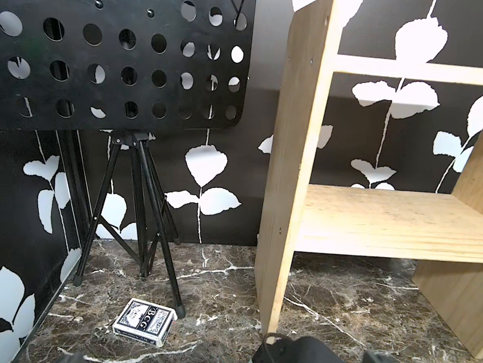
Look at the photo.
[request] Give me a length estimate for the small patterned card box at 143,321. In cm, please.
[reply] About 9 cm.
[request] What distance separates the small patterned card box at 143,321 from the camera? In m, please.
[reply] About 0.49 m.
